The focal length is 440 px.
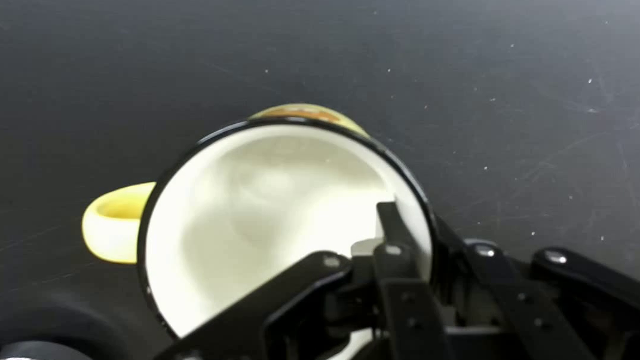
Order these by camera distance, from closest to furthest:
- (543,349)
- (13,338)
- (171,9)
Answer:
(543,349), (171,9), (13,338)

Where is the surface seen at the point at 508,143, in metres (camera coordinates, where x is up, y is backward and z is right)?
(0.021, -0.250, 0.109)

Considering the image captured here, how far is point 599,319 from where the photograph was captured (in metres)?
0.104

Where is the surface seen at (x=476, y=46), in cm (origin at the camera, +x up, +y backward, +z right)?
(7.1, -23.2, 8.3)

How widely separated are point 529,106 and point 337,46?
112 mm

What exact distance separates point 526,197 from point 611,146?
56mm

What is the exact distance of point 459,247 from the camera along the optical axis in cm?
13.0

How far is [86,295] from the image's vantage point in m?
0.278

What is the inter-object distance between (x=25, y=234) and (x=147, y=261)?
0.169 metres

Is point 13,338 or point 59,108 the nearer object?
point 59,108

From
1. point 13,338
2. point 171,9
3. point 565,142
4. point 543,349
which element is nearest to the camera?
point 543,349

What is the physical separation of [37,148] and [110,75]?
60 millimetres

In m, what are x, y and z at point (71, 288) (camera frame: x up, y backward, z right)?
(-0.068, -0.276, -0.154)

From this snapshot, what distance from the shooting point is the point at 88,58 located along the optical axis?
231 millimetres

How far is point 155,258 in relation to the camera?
145 mm

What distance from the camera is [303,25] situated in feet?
0.744

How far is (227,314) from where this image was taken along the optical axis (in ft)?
0.322

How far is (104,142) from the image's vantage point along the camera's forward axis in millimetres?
245

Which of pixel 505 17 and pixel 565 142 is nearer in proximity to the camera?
pixel 505 17

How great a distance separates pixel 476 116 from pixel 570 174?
0.071 metres

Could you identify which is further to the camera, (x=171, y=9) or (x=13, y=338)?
(x=13, y=338)

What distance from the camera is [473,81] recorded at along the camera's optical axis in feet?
0.780

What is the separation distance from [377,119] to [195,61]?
0.102m
